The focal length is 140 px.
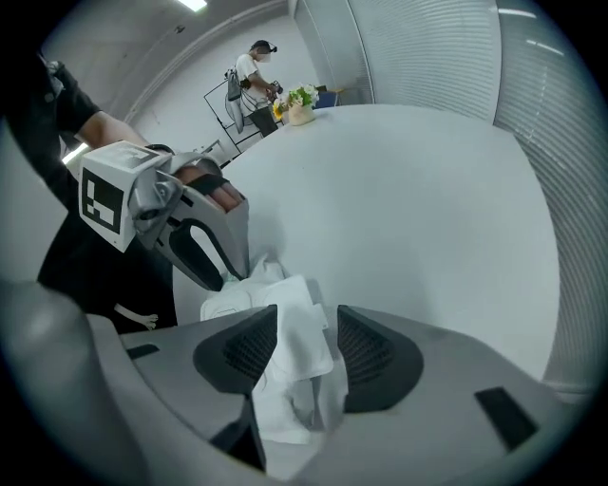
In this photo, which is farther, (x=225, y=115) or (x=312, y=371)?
(x=225, y=115)

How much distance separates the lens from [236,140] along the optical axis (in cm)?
303.4

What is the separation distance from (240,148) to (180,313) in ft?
13.531

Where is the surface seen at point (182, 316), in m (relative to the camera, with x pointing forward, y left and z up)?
(0.219, 0.249, -0.158)

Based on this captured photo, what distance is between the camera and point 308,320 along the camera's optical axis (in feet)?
0.379

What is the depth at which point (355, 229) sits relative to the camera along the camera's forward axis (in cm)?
18.3

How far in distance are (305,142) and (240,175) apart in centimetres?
25.2

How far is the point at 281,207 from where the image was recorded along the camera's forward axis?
0.265m

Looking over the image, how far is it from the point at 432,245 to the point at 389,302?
0.278ft

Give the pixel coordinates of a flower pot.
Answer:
(302, 102)

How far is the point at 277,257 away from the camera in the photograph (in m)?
0.203

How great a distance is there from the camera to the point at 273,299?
5.23 inches

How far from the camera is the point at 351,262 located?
16.1 centimetres

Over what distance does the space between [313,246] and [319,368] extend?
13.8cm

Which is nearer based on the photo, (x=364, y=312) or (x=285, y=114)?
(x=364, y=312)

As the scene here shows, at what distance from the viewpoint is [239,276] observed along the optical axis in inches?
6.29

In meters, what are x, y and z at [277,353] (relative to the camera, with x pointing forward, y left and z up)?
(0.119, 0.027, -0.114)

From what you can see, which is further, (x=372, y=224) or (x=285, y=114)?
(x=285, y=114)
